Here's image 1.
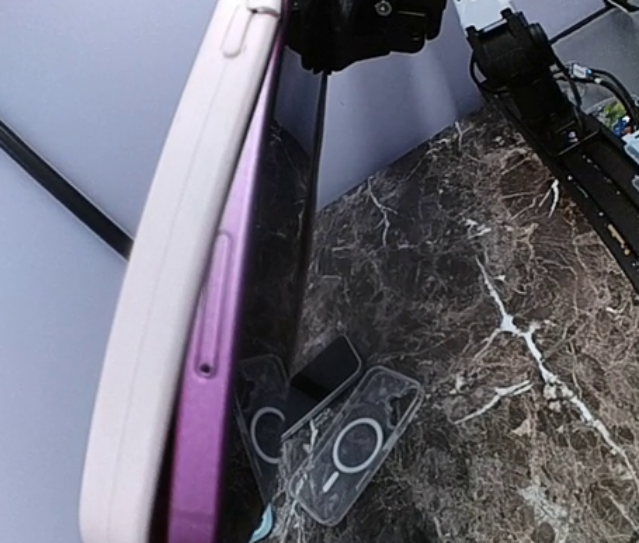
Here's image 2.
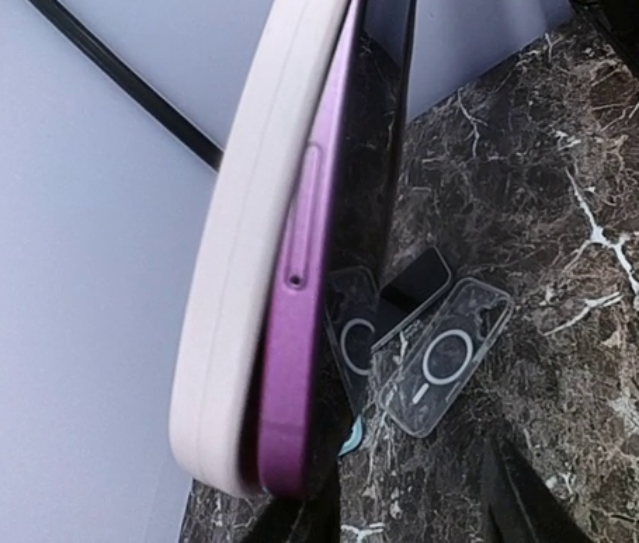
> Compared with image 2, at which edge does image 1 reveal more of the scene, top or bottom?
top
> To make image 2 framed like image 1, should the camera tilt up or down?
up
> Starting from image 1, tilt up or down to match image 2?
down
